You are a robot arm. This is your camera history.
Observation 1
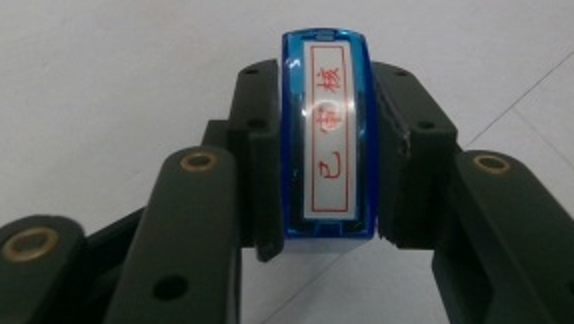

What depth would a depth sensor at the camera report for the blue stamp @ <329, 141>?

10 cm

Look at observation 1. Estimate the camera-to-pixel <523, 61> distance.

18 cm

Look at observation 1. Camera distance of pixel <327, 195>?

10 cm

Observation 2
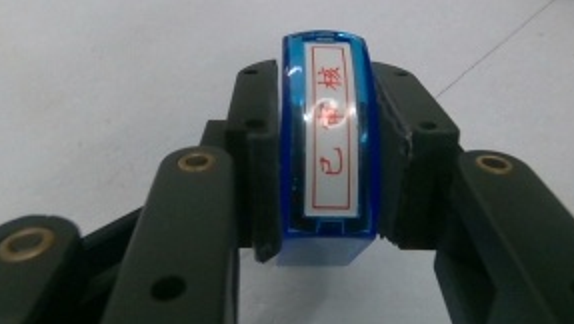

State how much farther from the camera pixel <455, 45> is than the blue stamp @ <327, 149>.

8 cm

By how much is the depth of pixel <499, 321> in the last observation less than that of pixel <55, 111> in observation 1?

10 cm

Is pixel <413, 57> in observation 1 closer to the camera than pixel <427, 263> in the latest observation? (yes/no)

no

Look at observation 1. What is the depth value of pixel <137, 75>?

17 cm

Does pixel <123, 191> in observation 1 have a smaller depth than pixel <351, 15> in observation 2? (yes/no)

yes

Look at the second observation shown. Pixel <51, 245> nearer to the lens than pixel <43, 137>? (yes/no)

yes

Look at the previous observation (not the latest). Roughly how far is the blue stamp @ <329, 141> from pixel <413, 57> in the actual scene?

9 cm

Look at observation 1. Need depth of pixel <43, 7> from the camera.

18 cm

